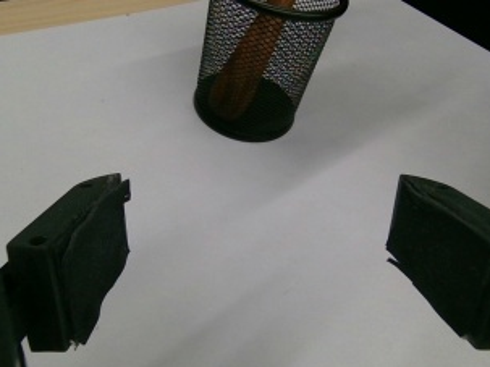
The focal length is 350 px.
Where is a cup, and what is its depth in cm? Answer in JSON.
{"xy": [261, 73], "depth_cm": 22.1}
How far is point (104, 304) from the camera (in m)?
0.173
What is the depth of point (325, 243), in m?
0.221
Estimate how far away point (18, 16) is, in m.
0.341
